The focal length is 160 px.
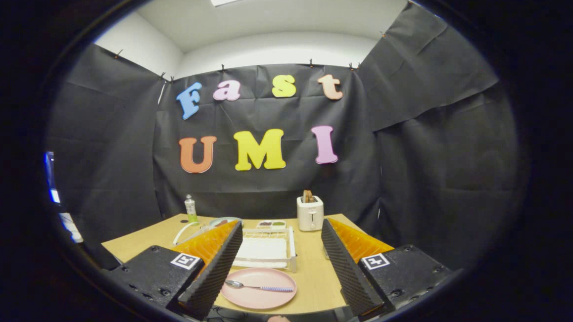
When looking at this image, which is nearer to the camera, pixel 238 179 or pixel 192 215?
pixel 192 215

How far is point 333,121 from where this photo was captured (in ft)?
3.664

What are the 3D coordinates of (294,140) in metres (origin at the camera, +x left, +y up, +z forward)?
(-0.057, 0.162, 1.108)

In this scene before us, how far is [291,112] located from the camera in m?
1.138

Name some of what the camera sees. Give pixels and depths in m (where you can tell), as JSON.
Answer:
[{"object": "small bottle", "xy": [190, 208], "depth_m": 0.725}, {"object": "bowl", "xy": [224, 221]}, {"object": "white dish rack", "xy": [266, 248], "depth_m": 0.537}, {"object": "white basket handle", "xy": [184, 231]}, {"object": "pink plate", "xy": [258, 299]}, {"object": "white toaster", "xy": [310, 212], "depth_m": 0.719}]

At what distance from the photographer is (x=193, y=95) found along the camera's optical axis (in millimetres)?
1087

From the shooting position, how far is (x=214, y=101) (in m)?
1.100

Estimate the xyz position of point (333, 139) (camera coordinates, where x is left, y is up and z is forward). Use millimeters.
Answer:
(-340, 175, 1104)

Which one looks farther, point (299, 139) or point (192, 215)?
point (299, 139)

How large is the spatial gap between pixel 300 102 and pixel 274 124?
30.0 cm

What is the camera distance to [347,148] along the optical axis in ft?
3.635

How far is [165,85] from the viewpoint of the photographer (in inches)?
41.02

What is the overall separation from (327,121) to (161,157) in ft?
4.422

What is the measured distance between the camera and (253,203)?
1.037 m

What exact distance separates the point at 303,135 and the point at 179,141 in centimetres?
96.4

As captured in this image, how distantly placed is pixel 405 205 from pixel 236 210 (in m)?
1.124

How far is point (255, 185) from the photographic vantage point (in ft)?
3.459

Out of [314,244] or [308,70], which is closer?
[314,244]
